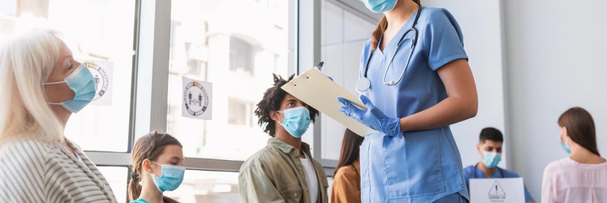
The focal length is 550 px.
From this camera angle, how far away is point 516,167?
488 cm

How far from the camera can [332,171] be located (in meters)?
4.20

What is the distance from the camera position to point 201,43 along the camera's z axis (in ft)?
10.1

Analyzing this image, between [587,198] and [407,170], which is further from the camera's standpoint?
[587,198]

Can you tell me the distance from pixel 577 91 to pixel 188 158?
3.45 meters

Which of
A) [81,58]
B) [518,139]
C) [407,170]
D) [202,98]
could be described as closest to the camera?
[407,170]

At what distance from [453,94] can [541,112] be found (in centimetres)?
386

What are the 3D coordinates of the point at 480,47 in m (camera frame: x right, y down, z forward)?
(1.58, -0.48, 4.91)

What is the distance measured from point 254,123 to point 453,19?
220 cm

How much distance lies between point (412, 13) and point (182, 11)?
1.71 meters

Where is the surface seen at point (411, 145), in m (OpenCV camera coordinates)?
(0.27, 0.11, 1.39)

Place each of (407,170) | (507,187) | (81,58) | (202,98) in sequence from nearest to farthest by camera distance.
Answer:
(407,170), (81,58), (202,98), (507,187)

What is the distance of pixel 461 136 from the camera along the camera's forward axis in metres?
4.92

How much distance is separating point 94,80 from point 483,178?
356 centimetres

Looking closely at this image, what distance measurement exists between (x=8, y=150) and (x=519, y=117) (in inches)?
178

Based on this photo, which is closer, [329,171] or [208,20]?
[208,20]

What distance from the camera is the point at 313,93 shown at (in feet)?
5.22

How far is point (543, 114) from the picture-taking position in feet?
15.8

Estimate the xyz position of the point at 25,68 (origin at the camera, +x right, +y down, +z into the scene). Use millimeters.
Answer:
(-646, -76, 1279)

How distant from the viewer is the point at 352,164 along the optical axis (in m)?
3.07

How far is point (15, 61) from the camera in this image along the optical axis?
50.3 inches

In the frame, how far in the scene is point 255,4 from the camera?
11.9ft
